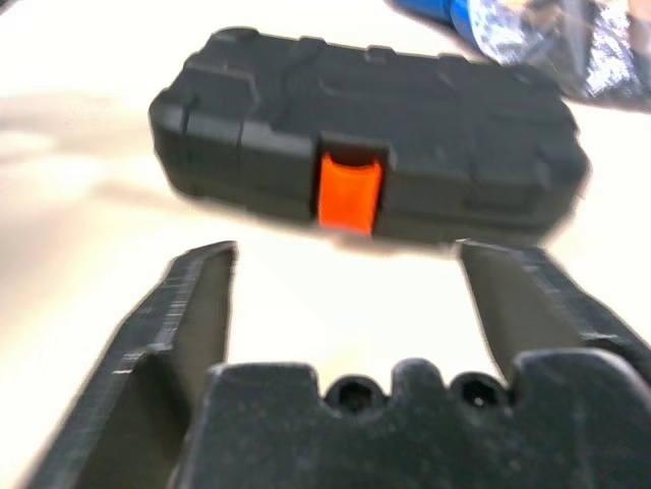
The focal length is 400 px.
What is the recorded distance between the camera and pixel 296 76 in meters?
0.22

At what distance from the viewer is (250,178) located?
20.0cm

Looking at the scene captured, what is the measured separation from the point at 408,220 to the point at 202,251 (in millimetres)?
128

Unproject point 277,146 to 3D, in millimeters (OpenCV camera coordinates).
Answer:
(-21, -43, 185)

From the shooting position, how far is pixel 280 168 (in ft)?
0.62

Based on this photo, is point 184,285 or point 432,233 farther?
point 432,233

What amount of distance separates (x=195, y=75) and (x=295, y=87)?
55 millimetres

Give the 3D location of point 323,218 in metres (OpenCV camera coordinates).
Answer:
(0.000, -0.010, 0.198)

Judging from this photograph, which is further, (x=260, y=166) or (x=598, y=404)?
(x=260, y=166)

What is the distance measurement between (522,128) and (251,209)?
0.14 metres

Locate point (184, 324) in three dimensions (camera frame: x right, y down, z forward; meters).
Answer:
(-0.022, 0.013, 0.064)

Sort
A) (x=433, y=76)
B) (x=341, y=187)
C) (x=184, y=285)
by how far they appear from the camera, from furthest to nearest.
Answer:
1. (x=433, y=76)
2. (x=341, y=187)
3. (x=184, y=285)

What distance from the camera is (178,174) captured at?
21.1 cm

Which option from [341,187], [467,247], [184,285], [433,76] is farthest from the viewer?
[433,76]

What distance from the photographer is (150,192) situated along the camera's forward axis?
233 mm

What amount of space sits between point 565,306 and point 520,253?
1.6 cm

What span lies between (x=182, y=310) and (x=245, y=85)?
17.6cm

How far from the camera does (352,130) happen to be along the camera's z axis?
189 millimetres

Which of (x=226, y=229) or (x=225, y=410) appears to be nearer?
(x=225, y=410)

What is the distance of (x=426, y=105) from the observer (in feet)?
0.70

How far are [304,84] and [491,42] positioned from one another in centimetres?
21.7

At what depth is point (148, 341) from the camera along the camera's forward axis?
61 millimetres

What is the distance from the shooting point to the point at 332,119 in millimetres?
194
